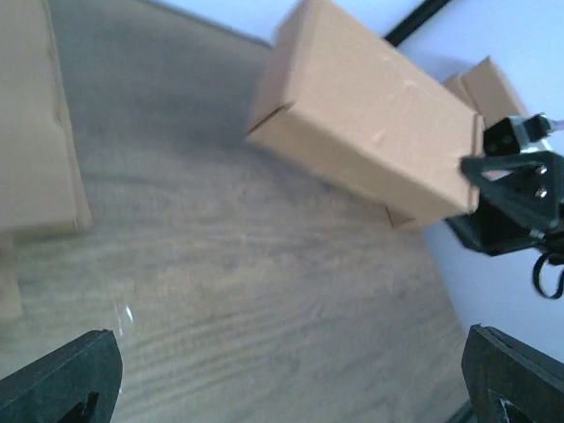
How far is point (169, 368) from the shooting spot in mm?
344

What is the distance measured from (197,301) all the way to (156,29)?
1.294ft

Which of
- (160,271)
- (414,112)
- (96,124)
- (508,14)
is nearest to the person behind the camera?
(414,112)

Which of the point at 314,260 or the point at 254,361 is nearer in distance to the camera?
the point at 254,361

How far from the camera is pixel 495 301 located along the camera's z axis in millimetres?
722

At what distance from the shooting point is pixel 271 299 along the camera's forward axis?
0.455 meters

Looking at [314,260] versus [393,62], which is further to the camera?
[314,260]

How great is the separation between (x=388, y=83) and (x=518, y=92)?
22.50 inches

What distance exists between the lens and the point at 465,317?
30.03 inches

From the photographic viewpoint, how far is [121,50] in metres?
0.478

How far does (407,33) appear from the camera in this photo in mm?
826

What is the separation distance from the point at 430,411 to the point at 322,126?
51.3 cm

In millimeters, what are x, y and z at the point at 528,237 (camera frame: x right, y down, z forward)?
(205, 22, 305)

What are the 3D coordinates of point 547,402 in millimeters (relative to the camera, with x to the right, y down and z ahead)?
(46, 33, 64)

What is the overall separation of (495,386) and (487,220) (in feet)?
0.997

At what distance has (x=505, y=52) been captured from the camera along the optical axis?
696 mm

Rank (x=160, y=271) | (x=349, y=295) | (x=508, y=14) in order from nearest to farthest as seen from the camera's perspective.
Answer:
(x=160, y=271) → (x=349, y=295) → (x=508, y=14)

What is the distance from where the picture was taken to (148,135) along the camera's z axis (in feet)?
1.464

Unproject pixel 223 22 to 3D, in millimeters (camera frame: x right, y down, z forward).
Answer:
(-105, -337, 670)

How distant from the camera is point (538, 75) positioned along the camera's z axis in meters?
0.659

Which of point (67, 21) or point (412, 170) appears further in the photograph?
point (67, 21)

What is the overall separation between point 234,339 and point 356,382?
188mm

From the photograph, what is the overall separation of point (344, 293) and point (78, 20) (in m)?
0.494
